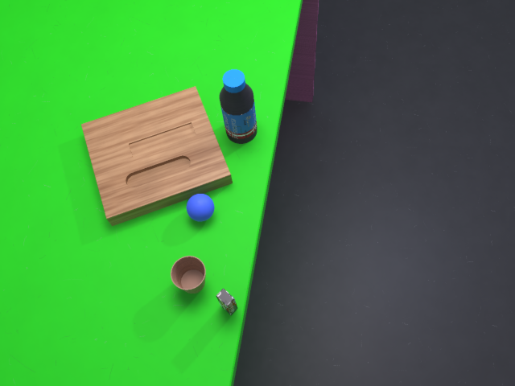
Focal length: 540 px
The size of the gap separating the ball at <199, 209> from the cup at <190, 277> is 6.3 cm.
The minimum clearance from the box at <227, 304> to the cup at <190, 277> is 2.8 cm.
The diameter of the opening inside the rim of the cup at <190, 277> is 4.4 cm.
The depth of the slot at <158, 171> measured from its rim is 0.8 cm.
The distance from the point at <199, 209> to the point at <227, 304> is 14.6 cm.
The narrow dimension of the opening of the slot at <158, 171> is 2.5 cm.
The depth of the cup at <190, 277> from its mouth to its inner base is 3.7 cm.
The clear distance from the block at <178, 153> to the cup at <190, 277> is 10.2 cm.
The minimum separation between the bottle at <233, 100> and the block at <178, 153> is 1.9 cm.
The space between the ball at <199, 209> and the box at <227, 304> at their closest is 11.4 cm.
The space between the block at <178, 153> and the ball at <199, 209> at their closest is 1.0 cm.
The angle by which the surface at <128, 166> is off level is 0 deg.
